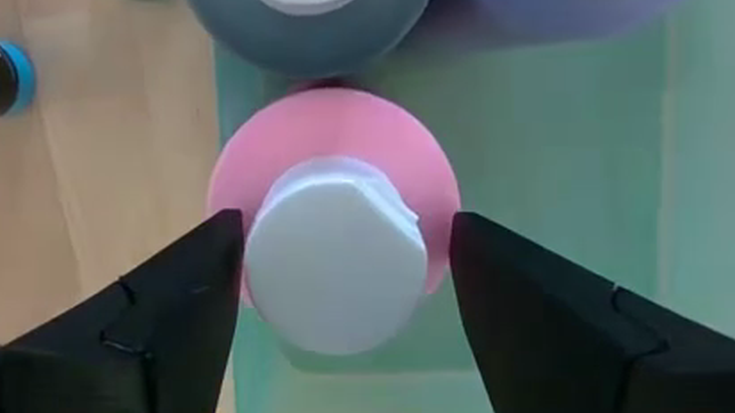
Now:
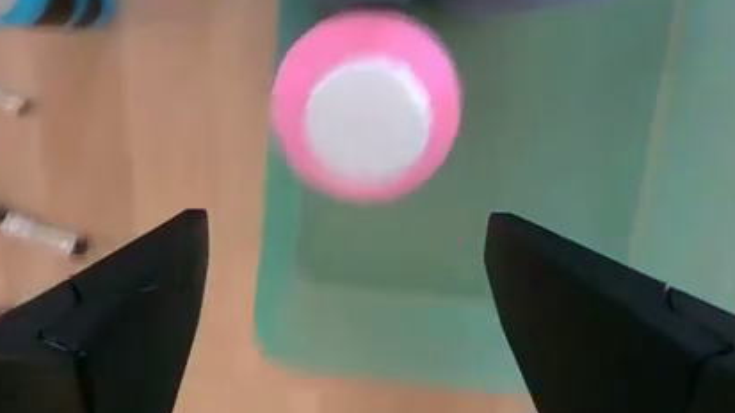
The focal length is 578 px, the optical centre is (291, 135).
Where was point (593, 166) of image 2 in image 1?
[602, 196]
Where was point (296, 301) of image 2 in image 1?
[288, 395]
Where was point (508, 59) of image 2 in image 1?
[490, 89]
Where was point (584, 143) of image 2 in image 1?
[589, 171]
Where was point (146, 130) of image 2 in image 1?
[88, 222]
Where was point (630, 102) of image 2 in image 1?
[633, 119]
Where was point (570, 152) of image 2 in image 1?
[574, 183]
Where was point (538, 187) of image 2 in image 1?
[545, 228]
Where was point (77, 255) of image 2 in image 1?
hidden
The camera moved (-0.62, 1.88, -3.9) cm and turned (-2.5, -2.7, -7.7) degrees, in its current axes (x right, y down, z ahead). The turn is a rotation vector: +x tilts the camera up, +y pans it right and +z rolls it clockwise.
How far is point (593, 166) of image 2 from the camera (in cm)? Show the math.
Match in image 1: (602, 196)
Lens distortion: small
Corrected for the turn = (602, 196) rotated by (2.5, 2.7, 7.7) degrees = (627, 216)
Disparity in y = 216 − 166 = 50 px
Pixels from centre = 216 − 135 = 81 px
Depth = (focal length × move down − pixels from centre × move ahead) / disparity = (578 × 1.88 − 81 × (-3.9)) / 50 = (1086.64 − (-315.9)) / 50 = 1402.54 / 50 = 28.1 cm
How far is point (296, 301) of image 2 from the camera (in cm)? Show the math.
Match in image 1: (288, 395)
Lens distortion: small
Corrected for the turn = (288, 395) rotated by (2.5, 2.7, 7.7) degrees = (282, 364)
Disparity in y = 364 − 301 = 63 px
Pixels from centre = 364 − 135 = 229 px
Depth = (focal length × move down − pixels from centre × move ahead) / disparity = (578 × 1.88 − 229 × (-3.9)) / 63 = (1086.64 − (-893.1)) / 63 = 1979.74 / 63 = 31.4 cm
